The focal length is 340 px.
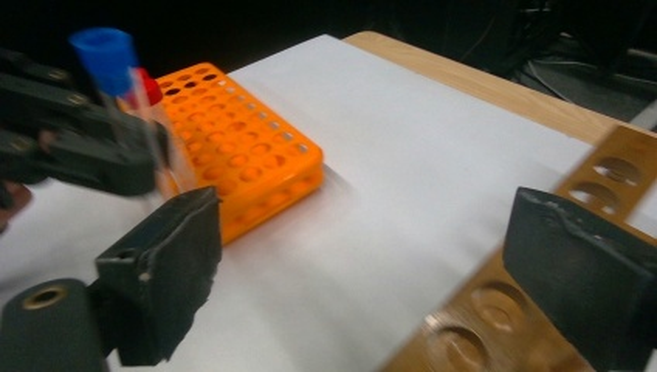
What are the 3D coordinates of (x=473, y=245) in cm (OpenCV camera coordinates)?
(11.3, 4.7, 26.0)

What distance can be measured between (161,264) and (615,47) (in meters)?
1.79

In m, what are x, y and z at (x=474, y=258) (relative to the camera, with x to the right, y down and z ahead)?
(0.111, 0.055, 0.253)

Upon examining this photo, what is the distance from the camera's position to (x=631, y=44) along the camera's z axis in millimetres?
1245

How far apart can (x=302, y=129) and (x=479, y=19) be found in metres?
1.31

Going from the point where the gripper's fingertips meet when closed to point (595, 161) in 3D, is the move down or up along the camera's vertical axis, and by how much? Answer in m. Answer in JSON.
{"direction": "up", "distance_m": 0.020}

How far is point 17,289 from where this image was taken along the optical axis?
0.867ft

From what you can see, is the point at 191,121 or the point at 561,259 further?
the point at 191,121

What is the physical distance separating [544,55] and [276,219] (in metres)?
1.97

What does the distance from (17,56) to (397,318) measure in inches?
10.25

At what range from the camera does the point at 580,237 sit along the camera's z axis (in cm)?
6.8

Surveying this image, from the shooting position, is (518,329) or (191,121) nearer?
(518,329)

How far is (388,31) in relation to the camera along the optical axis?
1505mm

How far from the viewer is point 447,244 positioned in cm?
26.4

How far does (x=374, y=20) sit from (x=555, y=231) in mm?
1599

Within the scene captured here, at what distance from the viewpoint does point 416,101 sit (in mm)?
408

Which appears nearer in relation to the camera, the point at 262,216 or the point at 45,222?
the point at 262,216

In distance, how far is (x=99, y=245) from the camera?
28.7 centimetres

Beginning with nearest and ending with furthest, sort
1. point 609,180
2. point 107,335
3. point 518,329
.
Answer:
point 107,335 → point 518,329 → point 609,180

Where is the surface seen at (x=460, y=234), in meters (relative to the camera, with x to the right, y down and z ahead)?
(0.106, 0.039, 0.269)

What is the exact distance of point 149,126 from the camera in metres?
0.15

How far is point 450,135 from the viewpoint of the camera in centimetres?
35.7

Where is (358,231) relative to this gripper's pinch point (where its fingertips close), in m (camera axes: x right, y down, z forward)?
(0.017, 0.031, 0.166)

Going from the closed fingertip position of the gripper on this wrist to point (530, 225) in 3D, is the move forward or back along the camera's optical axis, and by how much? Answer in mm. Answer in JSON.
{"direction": "back", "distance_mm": 31}

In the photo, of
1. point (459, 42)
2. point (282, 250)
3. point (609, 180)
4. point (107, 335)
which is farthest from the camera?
point (459, 42)

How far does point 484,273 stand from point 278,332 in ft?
0.46

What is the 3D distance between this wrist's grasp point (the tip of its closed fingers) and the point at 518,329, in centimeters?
8.8
